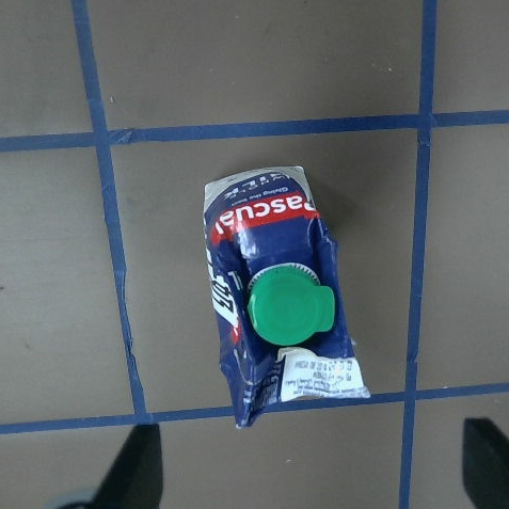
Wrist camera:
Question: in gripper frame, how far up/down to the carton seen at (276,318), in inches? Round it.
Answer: up: 1 inch

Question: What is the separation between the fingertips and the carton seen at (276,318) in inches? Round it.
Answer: approximately 2 inches

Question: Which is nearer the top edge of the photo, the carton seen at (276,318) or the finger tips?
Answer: the carton seen at (276,318)

